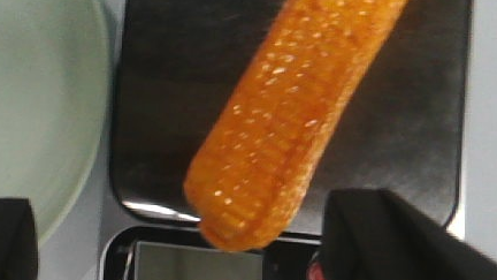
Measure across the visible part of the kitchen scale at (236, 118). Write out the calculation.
Actual size ≈ 13.8 cm
Opposite edges: (113, 113), (461, 129)
Apparent size = sqrt((461 - 113)^2 + (129 - 113)^2) = 348 px
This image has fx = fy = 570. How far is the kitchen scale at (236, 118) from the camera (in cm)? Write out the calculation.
Distance from the camera = focal length * actual size / apparent size = 570 * 13.8 / 348 = 22.6 cm
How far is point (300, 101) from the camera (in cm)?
19.1
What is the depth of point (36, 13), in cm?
28.6
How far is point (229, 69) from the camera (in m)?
0.24
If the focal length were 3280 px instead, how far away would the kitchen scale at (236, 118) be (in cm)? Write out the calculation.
Distance from the camera = focal length * actual size / apparent size = 3280 * 13.8 / 348 = 130.1 cm
